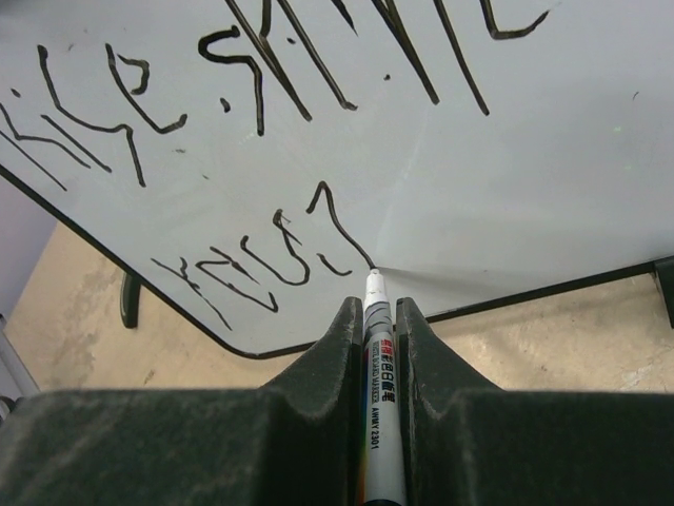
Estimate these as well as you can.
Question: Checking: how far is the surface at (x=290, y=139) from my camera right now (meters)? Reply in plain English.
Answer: From the viewpoint of this photo, the surface at (x=290, y=139) is 0.164 meters away.

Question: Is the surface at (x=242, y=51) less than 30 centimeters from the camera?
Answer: yes

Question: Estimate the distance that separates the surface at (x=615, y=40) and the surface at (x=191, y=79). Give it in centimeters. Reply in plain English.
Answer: Taking depth into account, the surface at (x=615, y=40) and the surface at (x=191, y=79) are 13.0 centimeters apart.

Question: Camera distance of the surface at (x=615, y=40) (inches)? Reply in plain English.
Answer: From the lens, the surface at (x=615, y=40) is about 4.6 inches away.

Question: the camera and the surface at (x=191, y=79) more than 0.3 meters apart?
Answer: no

